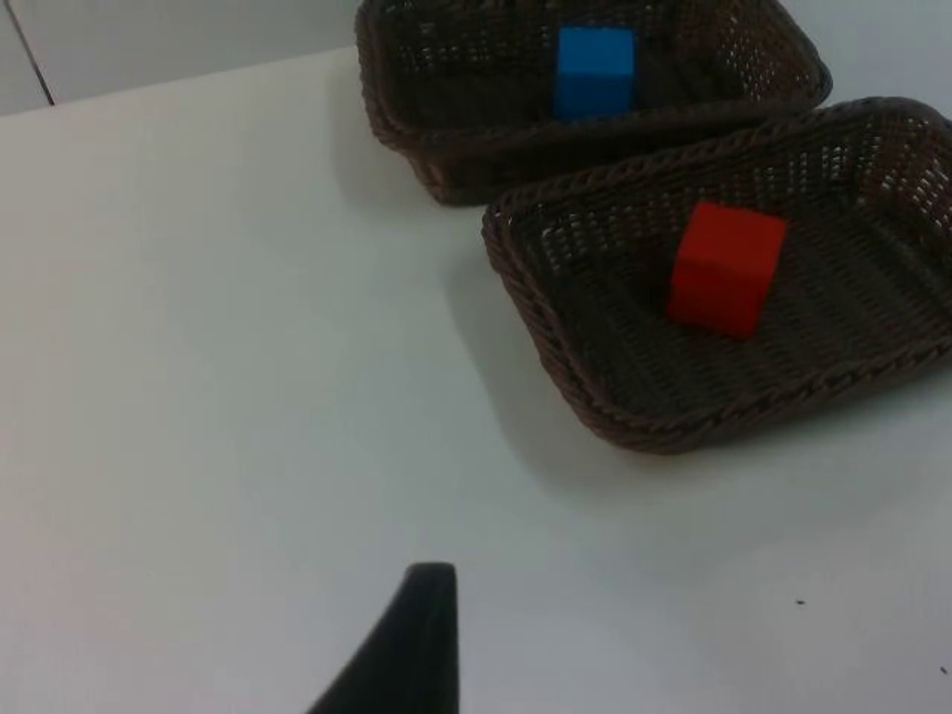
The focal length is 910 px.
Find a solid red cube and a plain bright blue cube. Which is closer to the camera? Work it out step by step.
Solid red cube: pixel (729, 253), depth ≈ 48.3 cm
Plain bright blue cube: pixel (597, 55), depth ≈ 59.9 cm
Compare the depths: 48.3 < 59.9
Closer to the camera: solid red cube
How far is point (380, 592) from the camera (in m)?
0.43
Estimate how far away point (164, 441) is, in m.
0.49
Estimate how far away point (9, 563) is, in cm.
44.8
